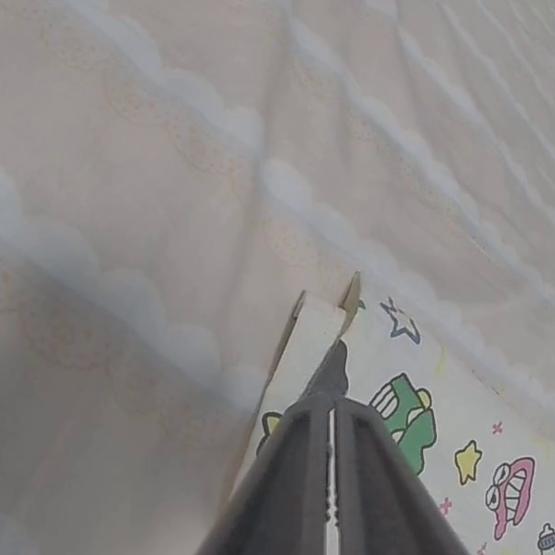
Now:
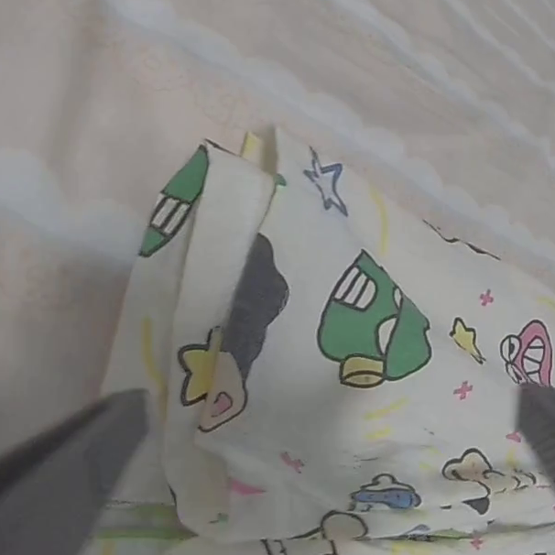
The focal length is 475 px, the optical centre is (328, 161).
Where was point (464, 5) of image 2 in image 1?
[522, 170]
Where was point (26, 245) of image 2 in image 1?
[193, 404]
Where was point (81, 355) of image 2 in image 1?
[224, 490]
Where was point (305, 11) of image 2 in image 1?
[405, 189]
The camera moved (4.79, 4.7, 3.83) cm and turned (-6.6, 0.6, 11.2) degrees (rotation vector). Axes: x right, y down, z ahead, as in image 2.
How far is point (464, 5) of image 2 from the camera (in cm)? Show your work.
Same point in image 1: (522, 170)
Lens distortion: too large to triangulate
Estimated depth ≈ 32.2 cm
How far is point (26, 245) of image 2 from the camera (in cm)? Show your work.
Same point in image 1: (193, 404)
Lens distortion: too large to triangulate
Estimated depth ≈ 11.0 cm
